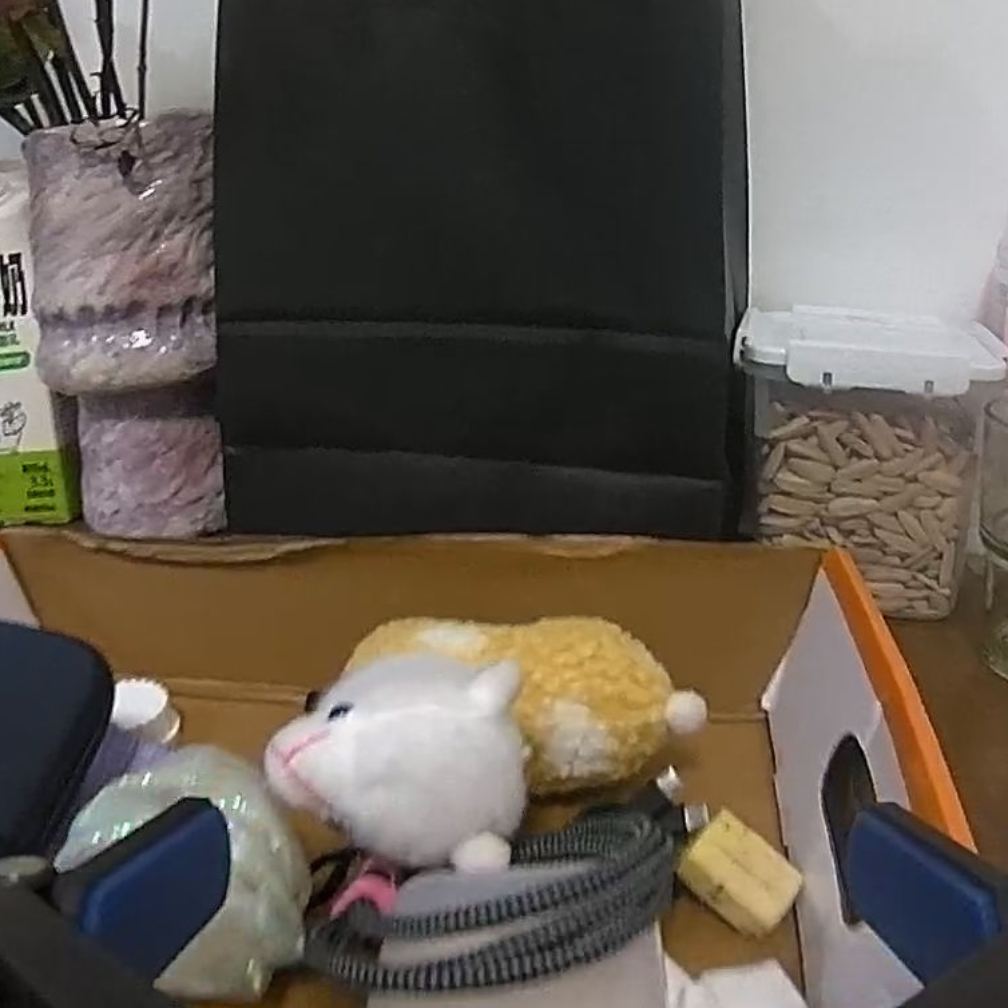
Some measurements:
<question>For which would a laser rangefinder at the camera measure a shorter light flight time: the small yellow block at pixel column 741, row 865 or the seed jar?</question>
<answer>the small yellow block</answer>
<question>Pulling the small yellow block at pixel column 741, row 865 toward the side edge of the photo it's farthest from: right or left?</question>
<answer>left</answer>
